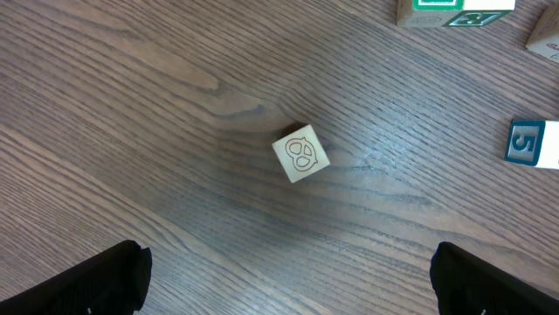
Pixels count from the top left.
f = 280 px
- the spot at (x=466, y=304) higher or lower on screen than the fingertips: lower
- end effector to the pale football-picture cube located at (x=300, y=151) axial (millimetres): 102
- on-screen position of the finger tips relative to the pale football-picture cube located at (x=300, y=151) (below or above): below
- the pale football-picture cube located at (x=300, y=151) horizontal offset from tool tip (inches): right 0.5
